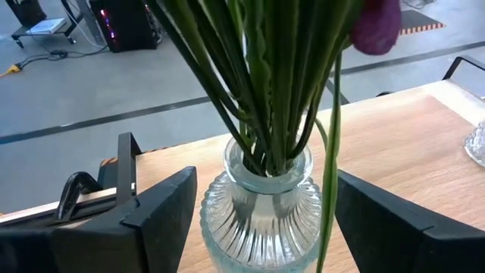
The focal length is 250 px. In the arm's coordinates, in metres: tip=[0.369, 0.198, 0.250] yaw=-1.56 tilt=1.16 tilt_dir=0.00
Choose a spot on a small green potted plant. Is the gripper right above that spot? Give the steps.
Small green potted plant: at (260, 46)
Going straight down, the gripper lands at: (256, 261)
Gap right in the image ≈ -0.007 m
Gap up in the image ≈ -0.009 m (measured parallel to the ground, though from here the point appears above the landing spot)
Image right, in the arm's axes = (cos(yaw), sin(yaw)) = (cos(-1.56), sin(-1.56)) = (0.011, -1.000)
Image up, in the arm's axes = (-sin(yaw), cos(yaw)) = (1.000, 0.011)
Move = gap right × image right + gap up × image up = -0.007 × (0.011, -1.000) + (-0.009) × (1.000, 0.011) = (-0.009, 0.007) m
Goal = tip + move = (0.369, 0.198) + (-0.009, 0.007) = (0.360, 0.205) m
Length of the move = √((-0.009)² + 0.007²) = 0.011 m
Lined up (within 0.02 m)? 0.011 < 0.02, so yes
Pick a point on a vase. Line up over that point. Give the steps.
Vase: at (260, 211)
Going straight down, the gripper lands at: (256, 261)
Gap right in the image ≈ -0.004 m
Gap up in the image ≈ -0.014 m (measured parallel to the ground, though from here the point appears above the landing spot)
Image right, in the arm's axes = (cos(yaw), sin(yaw)) = (cos(-1.56), sin(-1.56)) = (0.011, -1.000)
Image up, in the arm's axes = (-sin(yaw), cos(yaw)) = (1.000, 0.011)
Move = gap right × image right + gap up × image up = -0.004 × (0.011, -1.000) + (-0.014) × (1.000, 0.011) = (-0.014, 0.004) m
Goal = tip + move = (0.369, 0.198) + (-0.014, 0.004) = (0.355, 0.202) m
Length of the move = √((-0.014)² + 0.004²) = 0.015 m
Lined up to begin with (within 0.02 m)? 0.015 < 0.02, so yes
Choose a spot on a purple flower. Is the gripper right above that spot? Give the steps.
Purple flower: at (374, 33)
Going straight down, the gripper lands at: (256, 261)
Gap right in the image ≈ 0.014 m
Gap up in the image ≈ -0.018 m (measured parallel to the ground, though from here the point appears above the landing spot)
Image right, in the arm's axes = (cos(yaw), sin(yaw)) = (cos(-1.56), sin(-1.56)) = (0.011, -1.000)
Image up, in the arm's axes = (-sin(yaw), cos(yaw)) = (1.000, 0.011)
Move = gap right × image right + gap up × image up = 0.014 × (0.011, -1.000) + (-0.018) × (1.000, 0.011) = (-0.018, -0.014) m
Goal = tip + move = (0.369, 0.198) + (-0.018, -0.014) = (0.351, 0.184) m
Length of the move = √((-0.018)² + (-0.014)²) = 0.023 m
Lined up (within 0.02 m)? 0.023 ≥ 0.02, so no
